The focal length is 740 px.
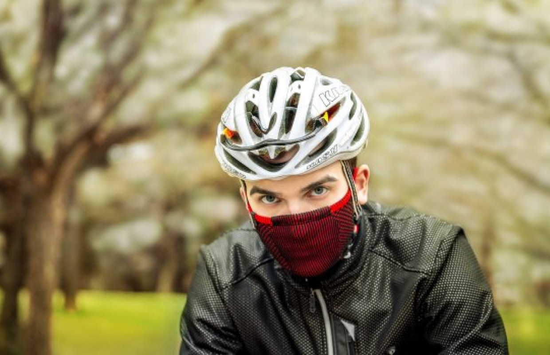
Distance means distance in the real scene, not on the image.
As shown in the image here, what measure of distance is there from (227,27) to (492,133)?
1621 millimetres

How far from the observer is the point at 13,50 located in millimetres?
4285

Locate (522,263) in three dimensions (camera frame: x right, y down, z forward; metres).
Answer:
(1.36, 0.47, 4.04)

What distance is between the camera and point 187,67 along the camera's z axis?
4.32 metres

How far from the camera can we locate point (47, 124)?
429cm

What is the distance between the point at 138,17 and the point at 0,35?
0.81 meters

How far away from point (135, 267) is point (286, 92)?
2.81 m

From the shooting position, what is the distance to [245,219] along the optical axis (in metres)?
4.29

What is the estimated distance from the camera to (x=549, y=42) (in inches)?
159

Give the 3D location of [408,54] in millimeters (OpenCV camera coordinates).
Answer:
(748, -691, 4141)

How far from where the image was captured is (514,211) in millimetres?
4055

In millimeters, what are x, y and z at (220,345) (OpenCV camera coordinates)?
(-134, 413, 1819)

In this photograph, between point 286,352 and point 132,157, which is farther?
point 132,157

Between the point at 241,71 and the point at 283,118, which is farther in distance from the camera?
the point at 241,71

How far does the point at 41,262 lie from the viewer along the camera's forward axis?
430cm

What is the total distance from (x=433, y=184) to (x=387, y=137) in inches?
14.3

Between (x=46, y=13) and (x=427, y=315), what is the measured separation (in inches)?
131

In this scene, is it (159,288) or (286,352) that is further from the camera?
(159,288)

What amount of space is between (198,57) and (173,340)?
1.63 metres

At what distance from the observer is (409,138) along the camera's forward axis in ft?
13.6

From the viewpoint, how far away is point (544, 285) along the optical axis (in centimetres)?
400
